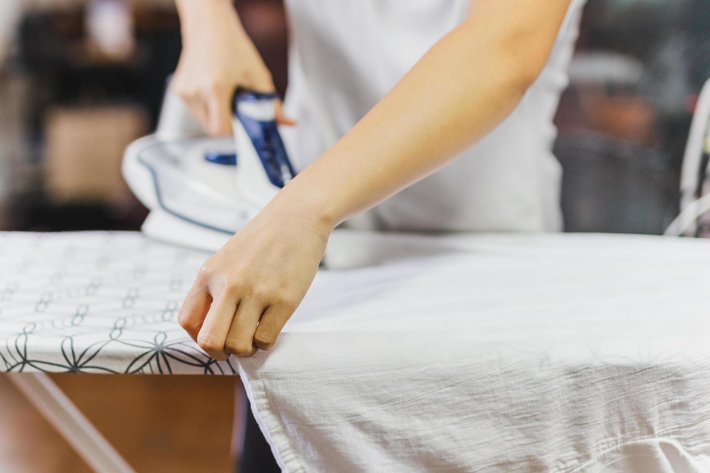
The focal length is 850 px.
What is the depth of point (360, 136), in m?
0.683
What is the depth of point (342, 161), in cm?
67.6
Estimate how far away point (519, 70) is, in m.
0.711
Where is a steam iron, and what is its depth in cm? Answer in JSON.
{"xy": [207, 172], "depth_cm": 94.8}
